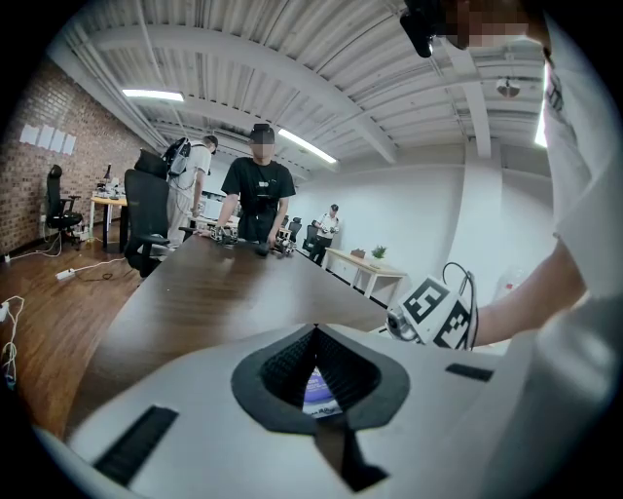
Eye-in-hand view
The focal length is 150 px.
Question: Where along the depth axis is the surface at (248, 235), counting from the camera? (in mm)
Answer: about 1035 mm

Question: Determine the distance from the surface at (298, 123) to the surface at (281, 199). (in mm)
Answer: about 2562 mm

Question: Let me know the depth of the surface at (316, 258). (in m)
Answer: about 3.585 m

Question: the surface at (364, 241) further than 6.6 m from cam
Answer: nope

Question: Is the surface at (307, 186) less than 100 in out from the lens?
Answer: nope

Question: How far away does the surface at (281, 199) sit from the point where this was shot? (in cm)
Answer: about 107.0 cm

